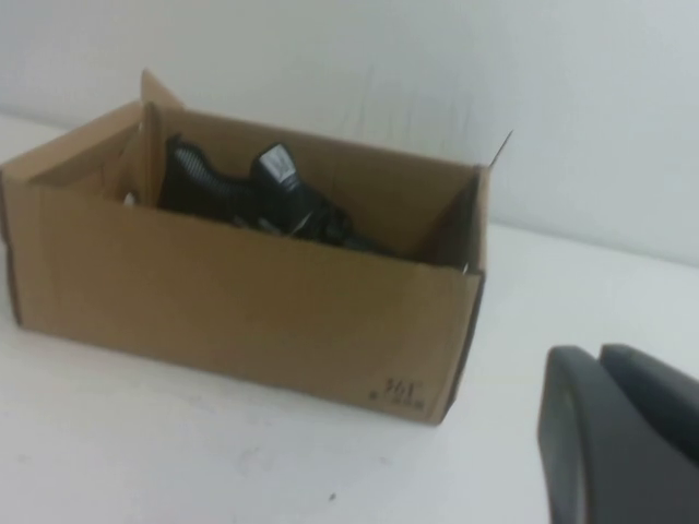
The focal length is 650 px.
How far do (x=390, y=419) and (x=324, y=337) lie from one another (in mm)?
77

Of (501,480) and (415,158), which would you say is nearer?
(501,480)

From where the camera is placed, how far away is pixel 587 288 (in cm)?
67.5

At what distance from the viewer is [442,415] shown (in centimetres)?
45.0

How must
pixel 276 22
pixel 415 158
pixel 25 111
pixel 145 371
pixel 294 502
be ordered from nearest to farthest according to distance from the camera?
pixel 294 502 < pixel 145 371 < pixel 415 158 < pixel 276 22 < pixel 25 111

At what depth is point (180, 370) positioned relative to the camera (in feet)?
1.547

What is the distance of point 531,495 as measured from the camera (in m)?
0.412

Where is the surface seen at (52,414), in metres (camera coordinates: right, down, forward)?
(-0.181, 0.091, 0.417)

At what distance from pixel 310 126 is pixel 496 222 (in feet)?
0.835

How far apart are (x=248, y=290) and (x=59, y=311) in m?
0.148

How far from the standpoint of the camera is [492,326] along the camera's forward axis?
23.00 inches

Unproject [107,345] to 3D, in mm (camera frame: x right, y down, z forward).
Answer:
(-169, 55, 479)

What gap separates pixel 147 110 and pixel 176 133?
3.1cm

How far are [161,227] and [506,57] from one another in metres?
0.461

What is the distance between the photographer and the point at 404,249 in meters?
0.622

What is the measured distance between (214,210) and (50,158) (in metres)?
0.134

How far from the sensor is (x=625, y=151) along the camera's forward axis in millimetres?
726

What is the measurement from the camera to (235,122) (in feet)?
1.968

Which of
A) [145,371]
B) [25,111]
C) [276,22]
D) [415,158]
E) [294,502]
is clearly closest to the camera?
[294,502]

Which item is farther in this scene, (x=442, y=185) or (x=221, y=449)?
(x=442, y=185)

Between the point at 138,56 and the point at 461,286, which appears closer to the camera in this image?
the point at 461,286

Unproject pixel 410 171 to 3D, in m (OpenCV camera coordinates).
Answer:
(0.063, -0.087, 0.586)

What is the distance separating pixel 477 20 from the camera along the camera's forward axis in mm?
702
